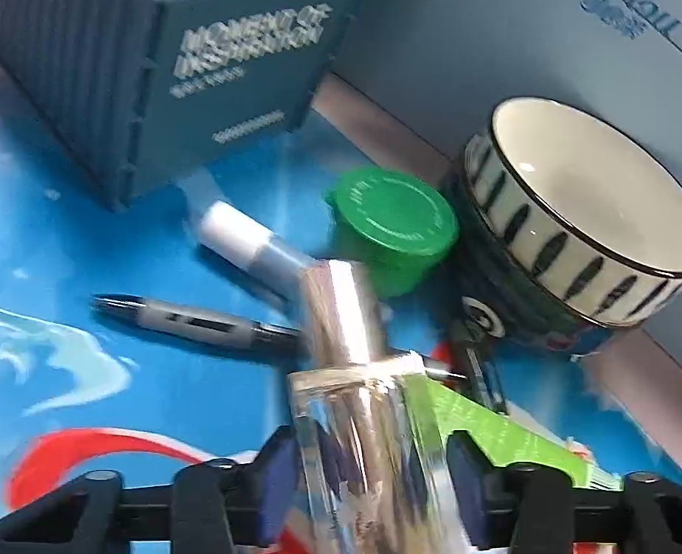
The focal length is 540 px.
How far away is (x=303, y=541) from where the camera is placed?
0.163m

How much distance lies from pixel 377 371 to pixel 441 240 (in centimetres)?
8.6

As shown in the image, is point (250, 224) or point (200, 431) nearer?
point (200, 431)

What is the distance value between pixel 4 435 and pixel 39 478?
0.058 ft

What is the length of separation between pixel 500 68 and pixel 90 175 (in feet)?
0.672

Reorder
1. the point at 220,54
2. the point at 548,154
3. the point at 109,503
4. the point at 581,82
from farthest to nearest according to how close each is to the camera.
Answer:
the point at 581,82, the point at 548,154, the point at 220,54, the point at 109,503

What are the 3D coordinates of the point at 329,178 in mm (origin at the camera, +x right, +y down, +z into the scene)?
(-6, -48, 266)

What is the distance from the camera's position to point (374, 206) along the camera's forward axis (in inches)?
8.13

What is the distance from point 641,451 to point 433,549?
0.627 feet

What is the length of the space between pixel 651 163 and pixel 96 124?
0.818ft

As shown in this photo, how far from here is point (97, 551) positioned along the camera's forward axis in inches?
2.53

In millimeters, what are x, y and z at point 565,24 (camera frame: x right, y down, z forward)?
(107, -125, 234)

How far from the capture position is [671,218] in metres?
0.216

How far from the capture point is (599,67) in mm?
237

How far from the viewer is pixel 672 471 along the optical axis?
0.812 feet

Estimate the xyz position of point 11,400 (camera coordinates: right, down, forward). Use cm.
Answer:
(-10.6, 3.8, 15.1)

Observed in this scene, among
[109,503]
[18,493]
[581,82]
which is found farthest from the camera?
[581,82]

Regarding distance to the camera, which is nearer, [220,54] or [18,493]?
[18,493]

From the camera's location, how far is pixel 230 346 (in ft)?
0.635

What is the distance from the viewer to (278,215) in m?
0.239

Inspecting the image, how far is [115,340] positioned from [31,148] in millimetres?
100

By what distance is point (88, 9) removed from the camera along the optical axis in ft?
0.512

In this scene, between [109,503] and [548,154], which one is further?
[548,154]
